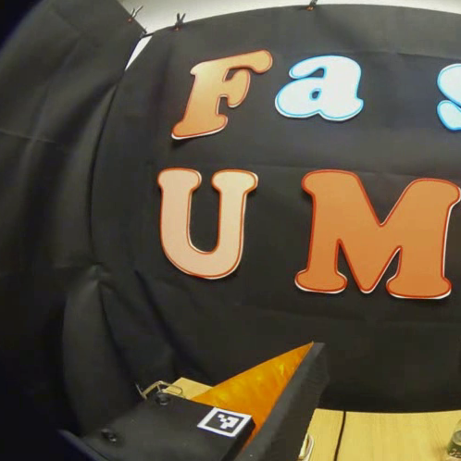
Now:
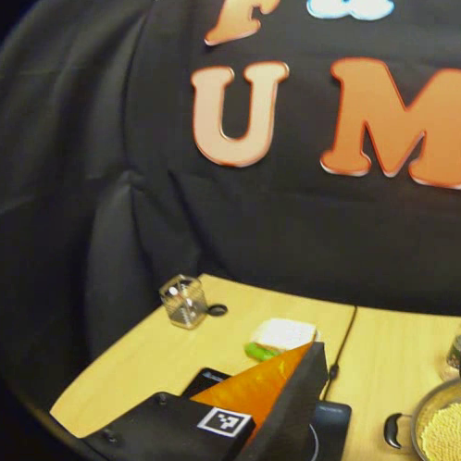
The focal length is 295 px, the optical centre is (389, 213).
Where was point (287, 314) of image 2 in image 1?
hidden
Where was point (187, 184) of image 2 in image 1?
[155, 287]
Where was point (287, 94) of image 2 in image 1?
[257, 207]
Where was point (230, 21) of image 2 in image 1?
[197, 113]
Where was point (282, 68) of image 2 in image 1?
[251, 178]
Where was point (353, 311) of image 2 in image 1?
[341, 415]
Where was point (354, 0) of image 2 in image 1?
[323, 97]
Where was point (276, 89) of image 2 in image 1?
[245, 201]
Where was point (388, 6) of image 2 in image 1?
[357, 104]
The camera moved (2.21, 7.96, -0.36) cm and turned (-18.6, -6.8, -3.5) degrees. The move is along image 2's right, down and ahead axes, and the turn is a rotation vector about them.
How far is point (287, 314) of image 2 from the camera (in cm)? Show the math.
Match in image 1: hidden, so can't triangulate
Estimated depth ≈ 68.8 cm
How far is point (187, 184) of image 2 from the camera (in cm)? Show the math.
Match in image 1: (155, 287)
Lens distortion: too large to triangulate
Estimated depth ≈ 75.4 cm
